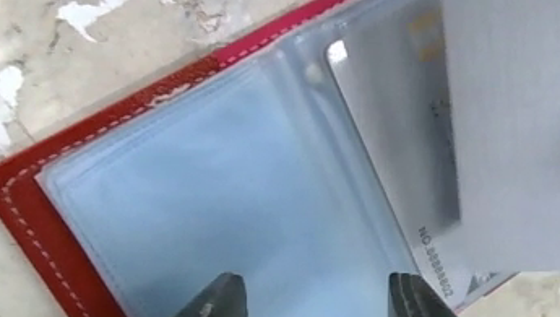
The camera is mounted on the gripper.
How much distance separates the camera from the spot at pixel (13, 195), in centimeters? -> 15.7 centimeters.
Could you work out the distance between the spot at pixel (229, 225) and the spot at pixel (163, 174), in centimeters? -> 2.1 centimeters.
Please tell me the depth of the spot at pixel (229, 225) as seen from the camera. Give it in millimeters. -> 170 millimeters.
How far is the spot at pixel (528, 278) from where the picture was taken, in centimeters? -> 22.2 centimeters.
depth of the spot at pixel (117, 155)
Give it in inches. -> 6.2 inches.
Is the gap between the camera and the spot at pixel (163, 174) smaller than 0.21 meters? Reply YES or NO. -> YES.
